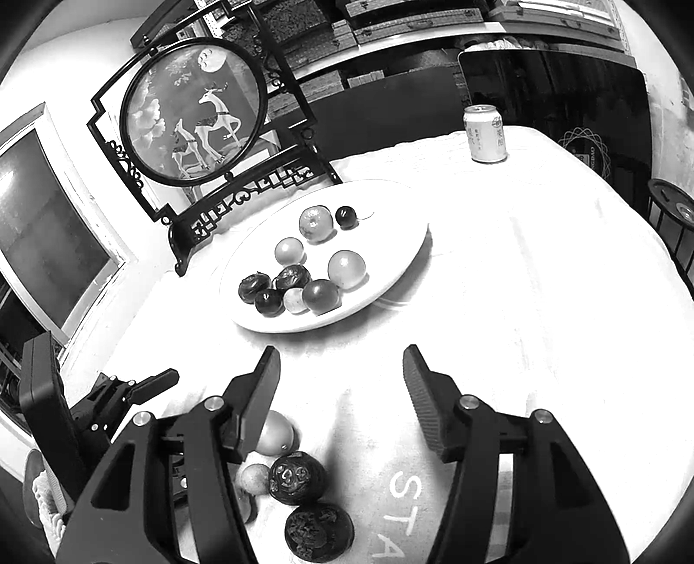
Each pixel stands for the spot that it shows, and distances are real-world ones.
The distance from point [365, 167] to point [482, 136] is 24 cm.
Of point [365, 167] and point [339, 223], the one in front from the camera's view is point [339, 223].
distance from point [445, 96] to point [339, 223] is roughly 91 cm
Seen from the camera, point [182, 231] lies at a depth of 51 cm.
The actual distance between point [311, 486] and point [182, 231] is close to 57 cm.
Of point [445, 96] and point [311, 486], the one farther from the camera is point [445, 96].
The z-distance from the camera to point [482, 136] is 32 cm.
